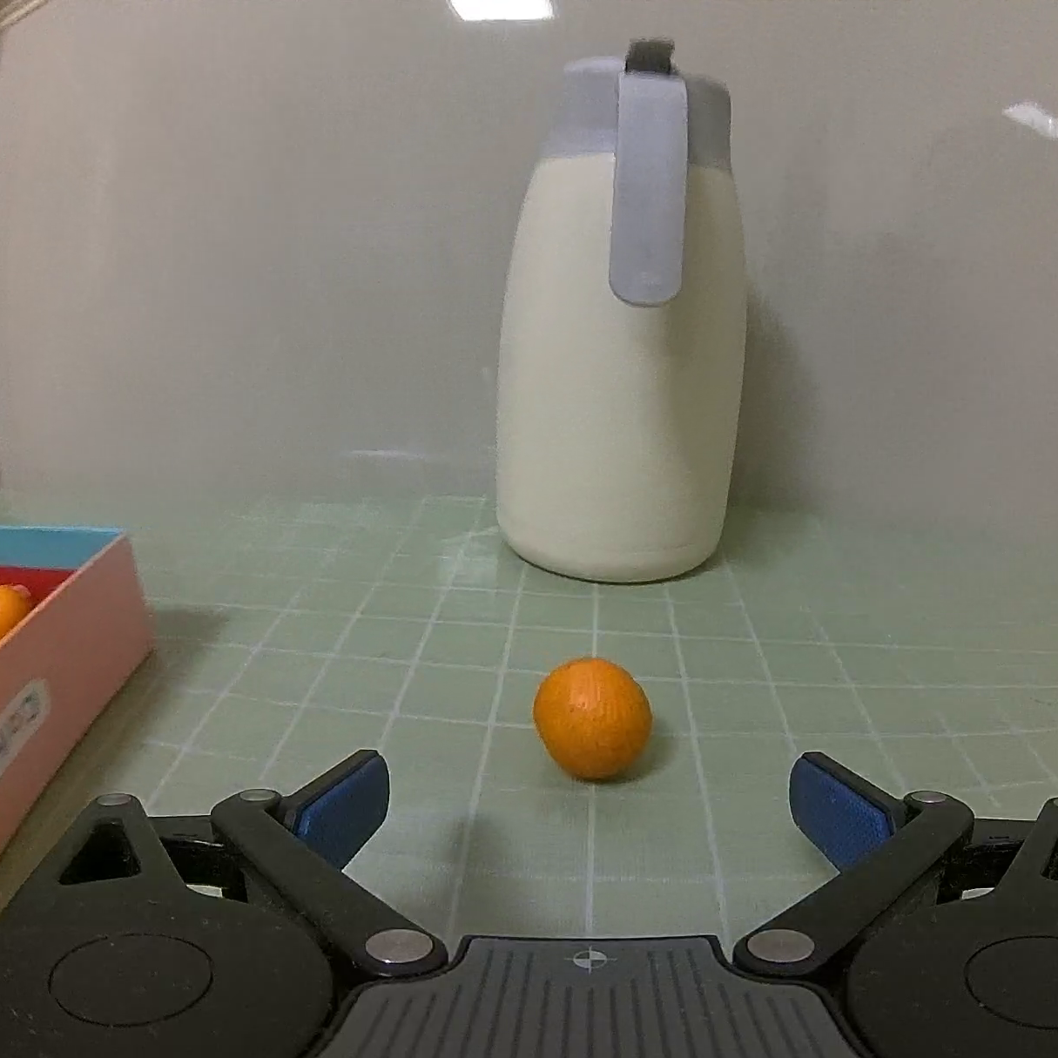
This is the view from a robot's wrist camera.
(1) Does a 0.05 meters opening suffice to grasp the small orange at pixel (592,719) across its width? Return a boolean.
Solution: true
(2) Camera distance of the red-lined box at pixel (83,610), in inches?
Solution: I'd say 7 inches.
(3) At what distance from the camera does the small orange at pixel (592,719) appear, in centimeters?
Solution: Estimated at 19 centimeters.
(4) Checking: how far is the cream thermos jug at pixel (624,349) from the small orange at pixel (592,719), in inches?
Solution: Roughly 6 inches in a straight line.
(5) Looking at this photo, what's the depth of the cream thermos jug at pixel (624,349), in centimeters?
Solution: Roughly 26 centimeters from the viewpoint.
